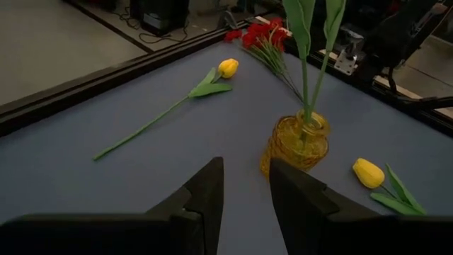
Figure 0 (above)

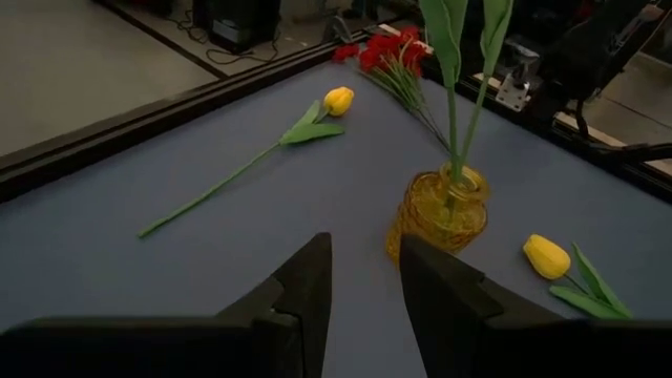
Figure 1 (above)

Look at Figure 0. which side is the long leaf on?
Right.

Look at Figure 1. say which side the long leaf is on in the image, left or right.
Right.

